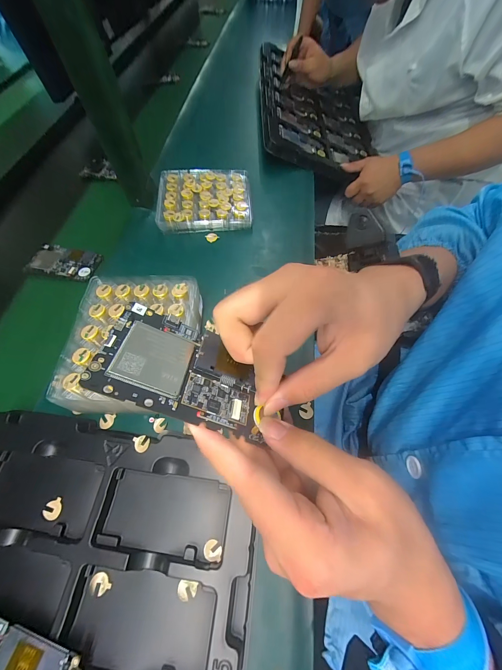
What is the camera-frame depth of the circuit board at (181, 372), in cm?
17.3
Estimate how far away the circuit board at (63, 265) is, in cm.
47.7
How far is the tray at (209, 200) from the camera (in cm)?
51.5
